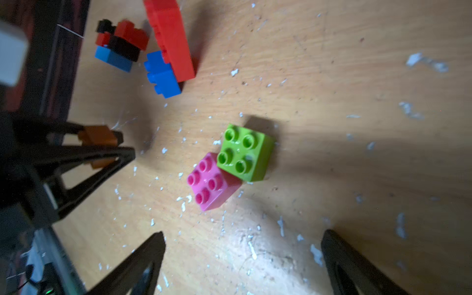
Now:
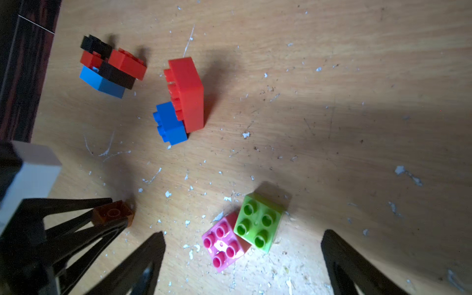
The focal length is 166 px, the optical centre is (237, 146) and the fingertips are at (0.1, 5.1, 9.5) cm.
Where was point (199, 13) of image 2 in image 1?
out of view
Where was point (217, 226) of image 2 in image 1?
[200, 161]
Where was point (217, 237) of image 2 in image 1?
[200, 172]
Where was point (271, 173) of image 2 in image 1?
[260, 104]
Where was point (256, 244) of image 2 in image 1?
[237, 169]
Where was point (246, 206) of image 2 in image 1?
[227, 132]
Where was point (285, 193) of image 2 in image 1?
[275, 123]
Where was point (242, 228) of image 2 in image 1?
[223, 156]
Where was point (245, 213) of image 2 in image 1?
[226, 141]
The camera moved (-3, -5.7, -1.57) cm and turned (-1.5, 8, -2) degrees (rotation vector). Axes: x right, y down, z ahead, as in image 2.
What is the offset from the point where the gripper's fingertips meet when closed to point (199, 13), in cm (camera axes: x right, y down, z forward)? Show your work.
Match in image 1: out of view, so can't triangulate
Depth ≈ 20.7 cm
Right of the camera ≈ -4.8 cm
Down from the camera ≈ -15.5 cm
From the fingertips = (right, down, depth) − fingertips = (-4.8, -15.5, 20.7) − (0.1, 5.1, 9.5) = (-4.9, -20.6, 11.2) cm
If I closed now, would that point be between the fingertips? no
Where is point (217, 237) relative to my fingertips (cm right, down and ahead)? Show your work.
Match in image 1: (200, 172)
Lens distortion: small
Corrected for the turn = (200, 172) rotated by (1.5, -8, 2) degrees = (174, 167)
Shift in y = 167 − 237 = -70 px
Pixels from centre = 167 − 146 = 21 px
Depth = (focal length × move down − pixels from centre × move ahead) ÷ shift = (166 × (-5.7) − 21 × (-1.57)) ÷ (-70) = (-946.2 − (-32.97)) ÷ (-70) = -913.23 ÷ (-70) = 13.0 cm
Right of the camera ≈ -1.6 cm
Down from the camera ≈ 6.7 cm
From the fingertips = (right, down, depth) − fingertips = (-1.6, 6.7, 13.0) − (0.1, 5.1, 9.5) = (-1.7, 1.6, 3.5) cm
If I closed now, would that point be between the fingertips? no
